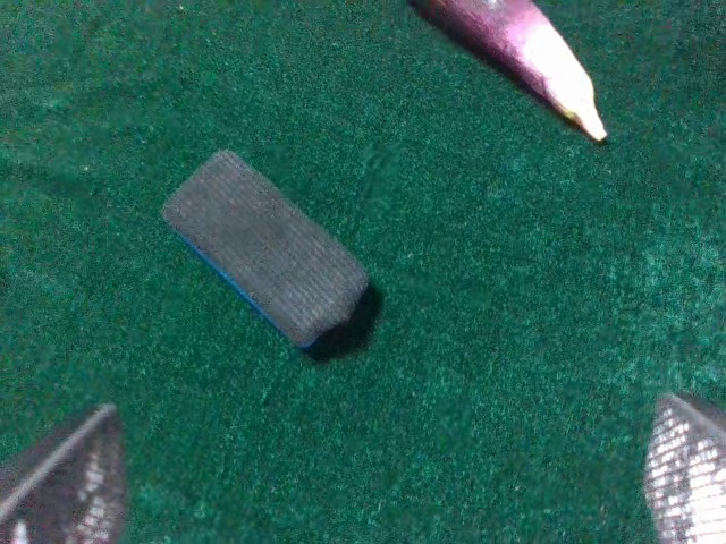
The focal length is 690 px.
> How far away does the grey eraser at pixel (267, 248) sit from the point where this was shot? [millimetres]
366
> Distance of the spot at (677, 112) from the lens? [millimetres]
438
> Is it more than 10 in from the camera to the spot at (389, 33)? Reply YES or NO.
YES
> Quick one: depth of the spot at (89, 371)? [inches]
14.5
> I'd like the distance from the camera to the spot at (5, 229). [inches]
15.4
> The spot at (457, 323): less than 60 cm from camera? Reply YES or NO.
YES
